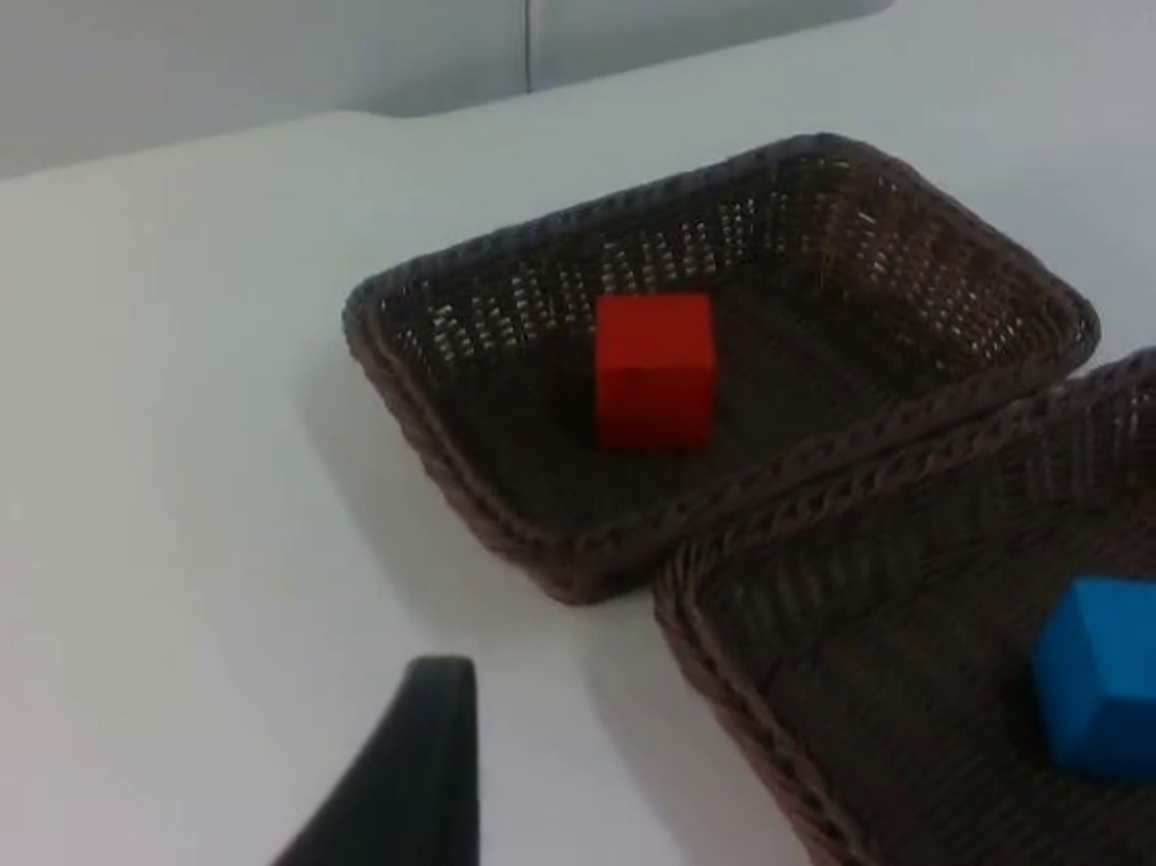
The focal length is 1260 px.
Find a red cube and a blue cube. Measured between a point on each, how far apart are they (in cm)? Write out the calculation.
Red cube: pixel (654, 364), depth ~ 52.2 cm
Blue cube: pixel (1097, 676), depth ~ 42.1 cm
Gap in the image plane ~ 16.9 cm
Depth gap = 52.2 - 42.1 = 10.1 cm
Distance = sqrt(gap in the image plane**2 + depth gap**2) = sqrt(16.9**2 + 10.1**2) = 19.7 cm
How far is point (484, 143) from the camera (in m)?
0.77
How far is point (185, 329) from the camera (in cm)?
64.9
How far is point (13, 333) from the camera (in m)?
0.65
